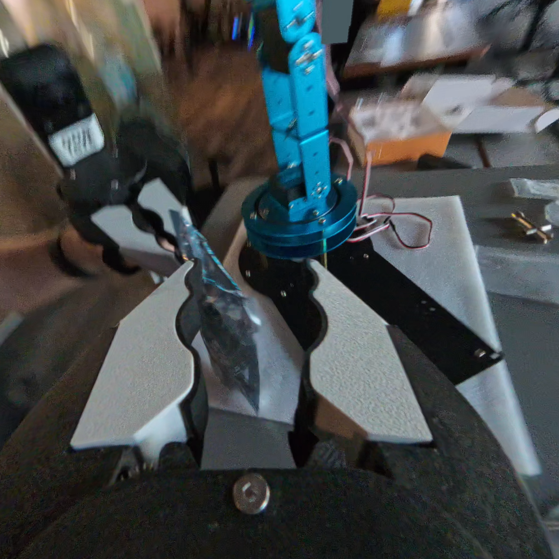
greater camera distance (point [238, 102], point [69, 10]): point [238, 102]
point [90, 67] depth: 2.5 m
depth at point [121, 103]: 2.8 m
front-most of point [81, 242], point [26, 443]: point [26, 443]
